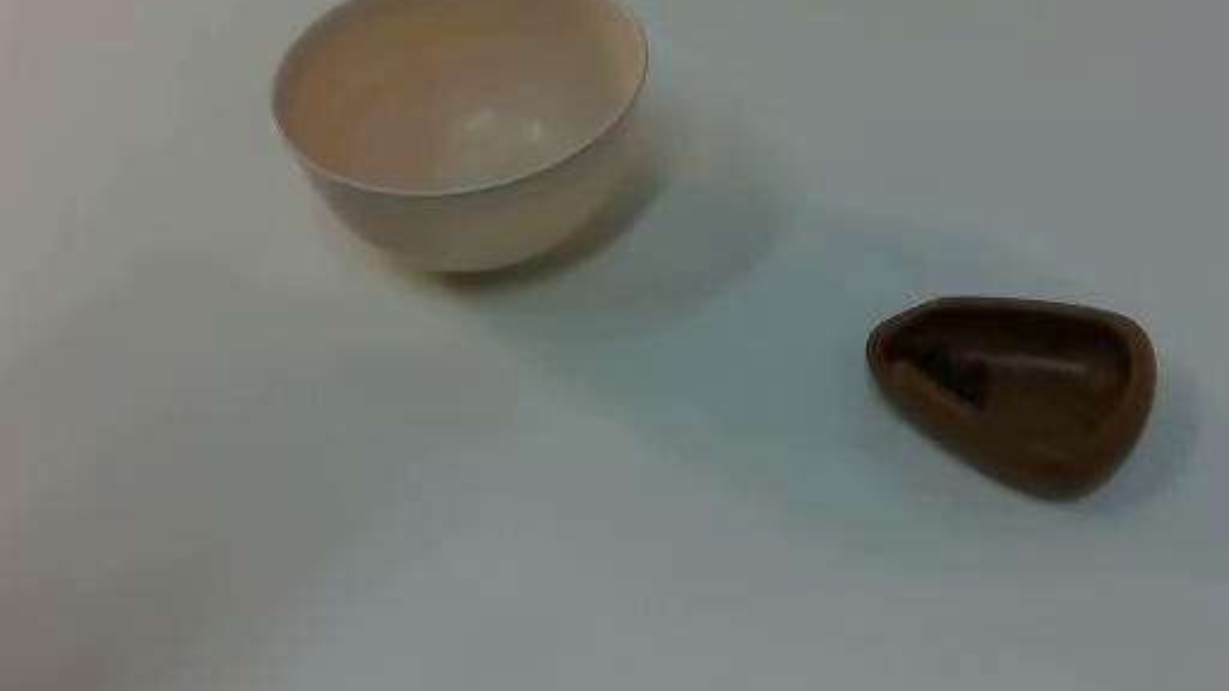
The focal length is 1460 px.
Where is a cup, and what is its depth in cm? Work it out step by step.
Position in the image: (1016, 389)
Endpoints: (875, 381), (1152, 412)
Apparent span = √((1152 − 875)² + (412 − 381)²) = 279 px
Actual span ≈ 9.0 cm
Depth = focal length × actual span / apparent span = 1460 × 9.0 / 279 = 47.1 cm
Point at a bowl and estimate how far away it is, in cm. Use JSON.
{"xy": [464, 111], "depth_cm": 63.0}
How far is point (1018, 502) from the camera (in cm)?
48.8
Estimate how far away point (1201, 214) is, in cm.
57.3
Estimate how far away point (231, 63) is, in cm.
69.7
